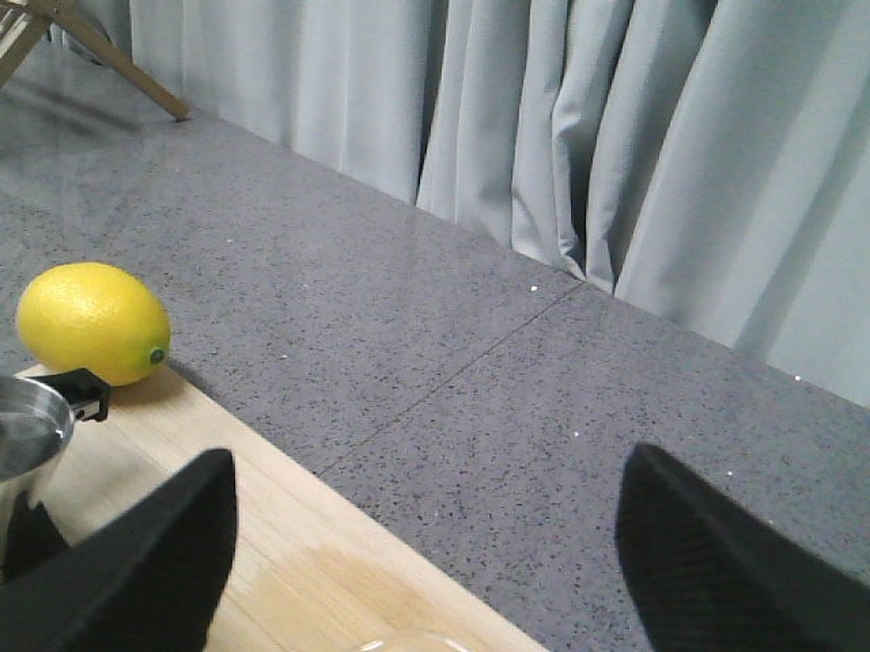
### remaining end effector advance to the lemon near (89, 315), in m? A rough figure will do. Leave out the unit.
0.22

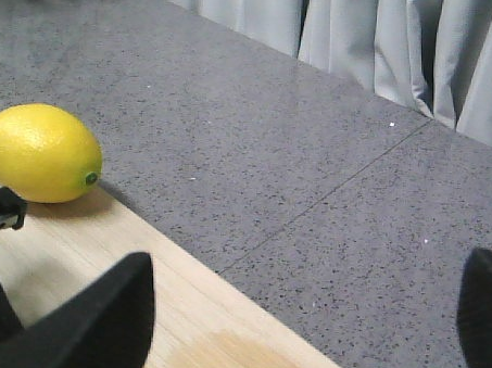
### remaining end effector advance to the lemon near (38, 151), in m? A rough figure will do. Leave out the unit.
0.22

